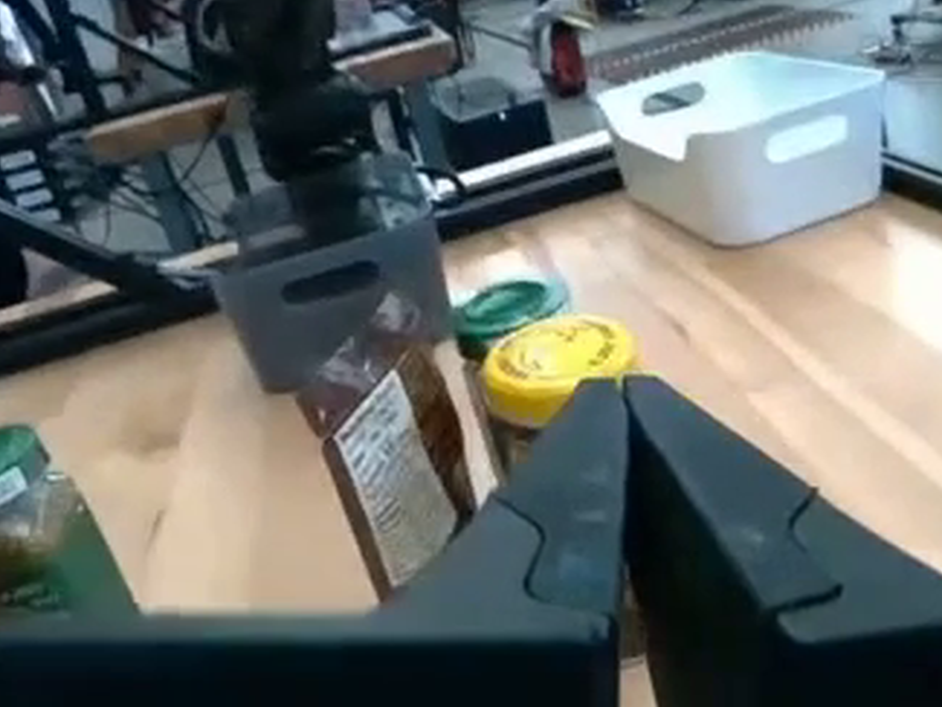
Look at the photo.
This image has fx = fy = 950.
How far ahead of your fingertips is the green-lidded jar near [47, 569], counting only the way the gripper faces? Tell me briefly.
Around 0.168 m to go.

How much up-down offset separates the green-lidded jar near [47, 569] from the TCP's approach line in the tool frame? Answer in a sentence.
Nudge it 0.152 m down.

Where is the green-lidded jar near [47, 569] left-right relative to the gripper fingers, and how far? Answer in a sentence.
It's 0.174 m left.

